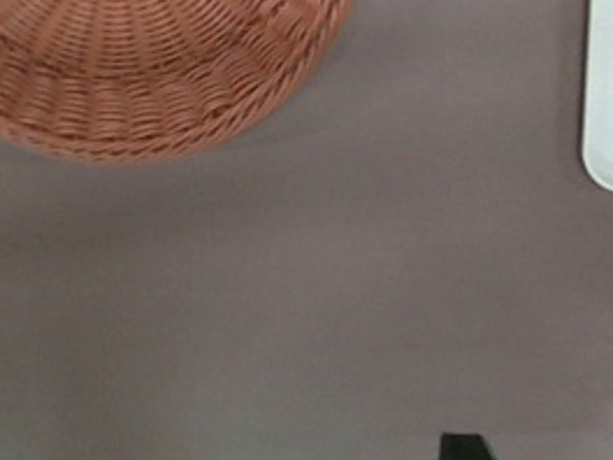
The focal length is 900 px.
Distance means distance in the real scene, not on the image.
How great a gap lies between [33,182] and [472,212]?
300 millimetres

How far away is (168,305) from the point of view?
2.108 ft

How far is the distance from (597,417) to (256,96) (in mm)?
380

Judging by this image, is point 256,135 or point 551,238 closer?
point 256,135

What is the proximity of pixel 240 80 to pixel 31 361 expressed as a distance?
0.272 meters

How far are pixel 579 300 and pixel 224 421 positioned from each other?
27.5 centimetres

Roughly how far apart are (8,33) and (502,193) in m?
0.343

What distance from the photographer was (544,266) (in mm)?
653

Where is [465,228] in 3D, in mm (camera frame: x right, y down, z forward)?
(109, -2, 635)

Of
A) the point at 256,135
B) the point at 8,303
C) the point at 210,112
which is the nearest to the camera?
the point at 210,112

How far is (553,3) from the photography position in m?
0.573

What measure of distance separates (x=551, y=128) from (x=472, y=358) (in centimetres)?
18.2

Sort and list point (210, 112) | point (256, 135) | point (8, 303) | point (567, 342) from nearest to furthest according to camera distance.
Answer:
point (210, 112) → point (256, 135) → point (8, 303) → point (567, 342)

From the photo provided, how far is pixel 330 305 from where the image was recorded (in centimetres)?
65.2

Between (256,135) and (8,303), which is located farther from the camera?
(8,303)

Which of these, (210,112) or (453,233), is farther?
(453,233)

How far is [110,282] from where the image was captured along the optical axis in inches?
24.84

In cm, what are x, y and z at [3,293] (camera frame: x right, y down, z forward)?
(-21.4, 4.5, 62.9)

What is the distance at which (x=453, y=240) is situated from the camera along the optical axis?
0.638 meters

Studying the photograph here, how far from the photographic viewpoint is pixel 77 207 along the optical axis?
606mm

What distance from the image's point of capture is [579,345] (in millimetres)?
682

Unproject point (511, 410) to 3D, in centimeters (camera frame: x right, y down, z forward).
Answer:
(15.4, 13.4, 70.2)

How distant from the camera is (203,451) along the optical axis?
2.290ft
